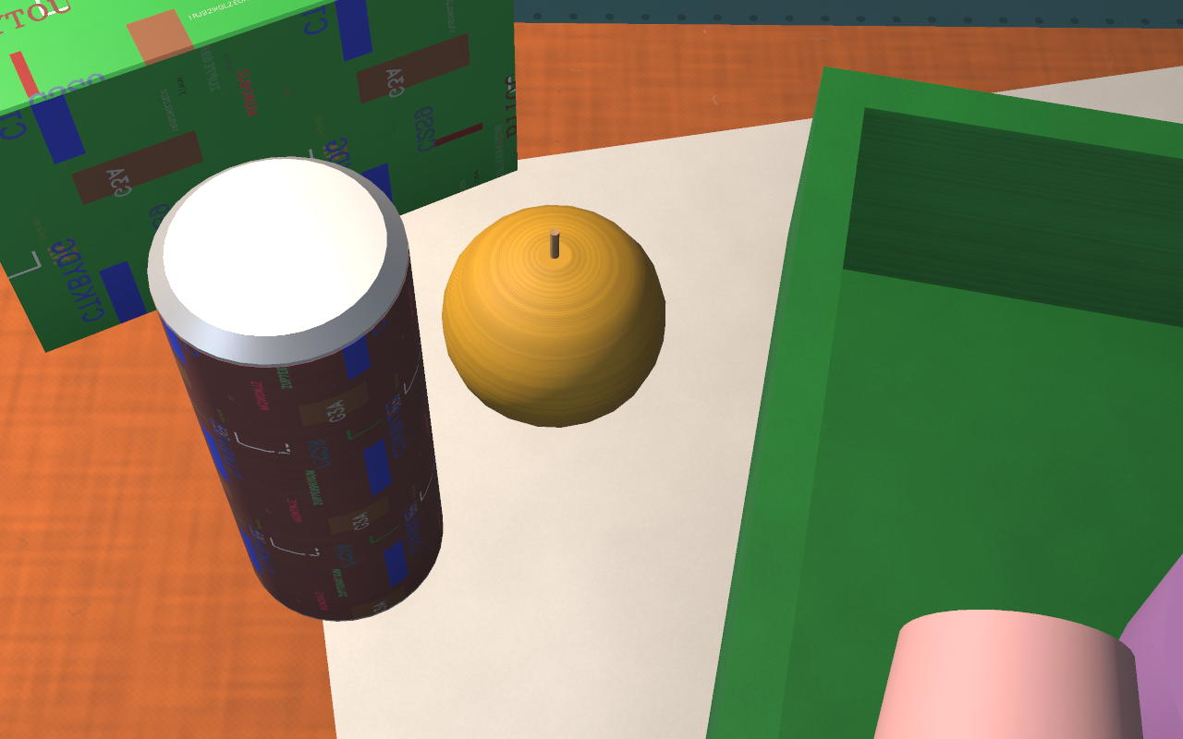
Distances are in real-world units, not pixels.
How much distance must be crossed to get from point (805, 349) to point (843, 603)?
0.082m

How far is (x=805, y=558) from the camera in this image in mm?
426

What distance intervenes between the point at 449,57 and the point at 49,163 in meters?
0.114

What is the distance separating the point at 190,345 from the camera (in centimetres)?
30.8

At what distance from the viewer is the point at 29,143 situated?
0.393 m

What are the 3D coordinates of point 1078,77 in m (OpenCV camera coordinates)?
(0.166, -0.100, 0.531)

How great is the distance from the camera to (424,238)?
485 millimetres

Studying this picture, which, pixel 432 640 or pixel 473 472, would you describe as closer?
pixel 432 640

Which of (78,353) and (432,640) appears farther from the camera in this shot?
(78,353)

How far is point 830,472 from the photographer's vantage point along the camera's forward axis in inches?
17.33

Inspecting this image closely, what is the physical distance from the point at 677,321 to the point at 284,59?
14.0 cm

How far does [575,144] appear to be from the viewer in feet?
1.672

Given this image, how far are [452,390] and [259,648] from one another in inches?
3.66

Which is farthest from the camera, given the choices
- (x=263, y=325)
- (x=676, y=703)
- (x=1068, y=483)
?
(x=1068, y=483)

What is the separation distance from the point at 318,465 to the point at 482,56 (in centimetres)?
15.8

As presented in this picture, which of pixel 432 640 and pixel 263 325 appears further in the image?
pixel 432 640

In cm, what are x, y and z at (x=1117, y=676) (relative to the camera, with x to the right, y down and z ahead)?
(11.4, 6.7, 33.8)

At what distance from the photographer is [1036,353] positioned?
46.4 centimetres

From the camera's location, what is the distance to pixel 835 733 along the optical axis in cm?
39.9

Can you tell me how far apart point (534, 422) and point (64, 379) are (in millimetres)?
143

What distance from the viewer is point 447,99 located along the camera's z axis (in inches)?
17.97

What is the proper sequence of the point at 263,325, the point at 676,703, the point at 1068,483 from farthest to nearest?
1. the point at 1068,483
2. the point at 676,703
3. the point at 263,325

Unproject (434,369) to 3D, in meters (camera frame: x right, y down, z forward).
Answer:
(-0.046, 0.000, 0.459)
